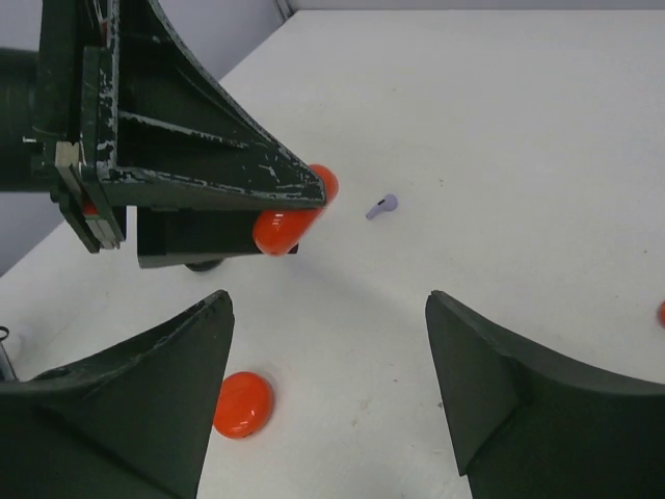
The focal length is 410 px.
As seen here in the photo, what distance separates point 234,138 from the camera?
6.18 inches

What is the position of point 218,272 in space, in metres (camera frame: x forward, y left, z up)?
(0.417, 0.119, -0.021)

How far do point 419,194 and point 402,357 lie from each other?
0.16 meters

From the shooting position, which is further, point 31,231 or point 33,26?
point 31,231

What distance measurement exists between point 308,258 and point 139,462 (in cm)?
31.0

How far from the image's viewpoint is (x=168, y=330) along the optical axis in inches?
4.05

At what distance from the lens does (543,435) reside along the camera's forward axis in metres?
0.07

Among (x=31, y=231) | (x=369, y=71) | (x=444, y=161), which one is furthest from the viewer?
(x=31, y=231)

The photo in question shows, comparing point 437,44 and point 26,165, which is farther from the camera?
point 437,44

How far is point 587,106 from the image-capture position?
37.5 cm

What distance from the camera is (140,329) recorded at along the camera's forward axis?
409 millimetres

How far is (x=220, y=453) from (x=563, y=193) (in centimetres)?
34.0

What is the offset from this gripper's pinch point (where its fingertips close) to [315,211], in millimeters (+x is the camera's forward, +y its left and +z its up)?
(21, 6, 35)

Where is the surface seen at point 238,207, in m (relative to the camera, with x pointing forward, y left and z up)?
(0.155, 0.037, 0.017)

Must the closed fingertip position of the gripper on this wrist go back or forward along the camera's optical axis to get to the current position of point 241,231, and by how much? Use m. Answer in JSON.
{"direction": "forward", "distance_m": 0.054}

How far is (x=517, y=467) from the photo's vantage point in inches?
3.08

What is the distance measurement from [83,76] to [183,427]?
0.370 ft

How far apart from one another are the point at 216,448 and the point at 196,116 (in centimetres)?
25.5

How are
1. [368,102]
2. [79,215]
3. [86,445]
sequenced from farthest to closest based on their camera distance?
[368,102], [79,215], [86,445]

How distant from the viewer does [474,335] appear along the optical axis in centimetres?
10.2

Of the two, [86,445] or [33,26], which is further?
[33,26]

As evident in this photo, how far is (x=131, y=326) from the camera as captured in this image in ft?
1.36

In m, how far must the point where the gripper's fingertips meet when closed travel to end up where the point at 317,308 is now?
0.20

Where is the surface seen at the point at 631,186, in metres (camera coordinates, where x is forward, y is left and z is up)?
(0.313, -0.232, 0.051)

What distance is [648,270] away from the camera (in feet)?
0.89

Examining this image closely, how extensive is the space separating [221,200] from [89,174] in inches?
1.67

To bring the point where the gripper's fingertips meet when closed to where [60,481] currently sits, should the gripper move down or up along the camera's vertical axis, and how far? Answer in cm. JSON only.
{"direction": "down", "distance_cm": 1.7}
